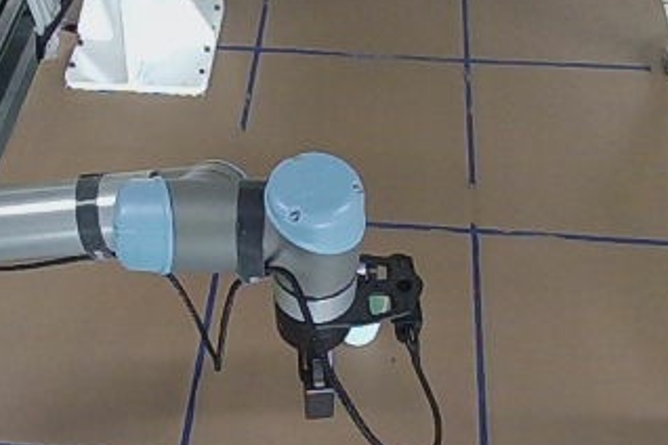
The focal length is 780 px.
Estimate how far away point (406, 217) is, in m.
1.259
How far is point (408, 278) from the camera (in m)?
0.721
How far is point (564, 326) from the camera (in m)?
1.144
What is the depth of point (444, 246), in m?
1.224
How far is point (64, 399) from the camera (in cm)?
107.3
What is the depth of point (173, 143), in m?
1.346
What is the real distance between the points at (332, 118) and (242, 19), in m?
0.320
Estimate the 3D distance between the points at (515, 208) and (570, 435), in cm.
38.6
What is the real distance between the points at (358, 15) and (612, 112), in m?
0.526
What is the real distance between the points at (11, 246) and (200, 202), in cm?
23.8
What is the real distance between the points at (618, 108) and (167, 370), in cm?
91.5
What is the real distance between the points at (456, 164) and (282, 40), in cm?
44.0
